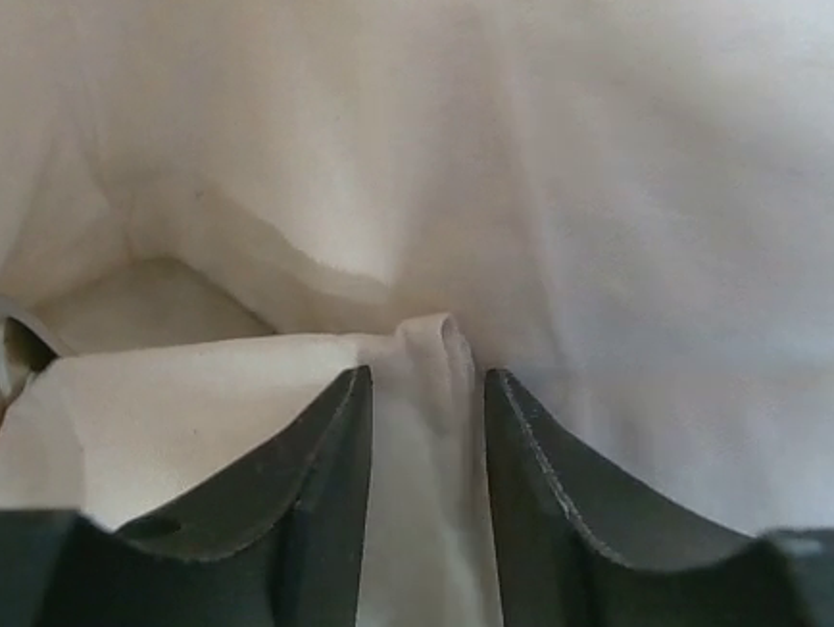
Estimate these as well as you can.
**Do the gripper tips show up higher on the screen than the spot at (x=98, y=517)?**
Yes

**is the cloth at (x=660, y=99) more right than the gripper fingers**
Yes

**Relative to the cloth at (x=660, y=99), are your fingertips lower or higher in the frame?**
Lower

